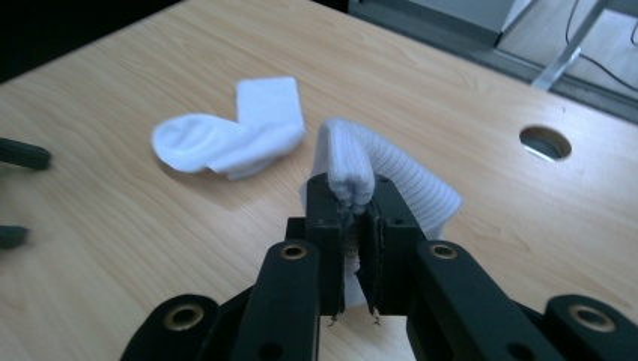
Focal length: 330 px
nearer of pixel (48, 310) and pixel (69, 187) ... Pixel (48, 310)
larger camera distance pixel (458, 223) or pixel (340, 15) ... Pixel (340, 15)
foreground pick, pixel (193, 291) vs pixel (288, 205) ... Pixel (193, 291)
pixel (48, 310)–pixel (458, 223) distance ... 0.333 metres
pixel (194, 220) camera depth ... 0.288 metres
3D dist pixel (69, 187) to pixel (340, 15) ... 0.413 metres
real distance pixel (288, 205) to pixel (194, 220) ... 0.083 metres
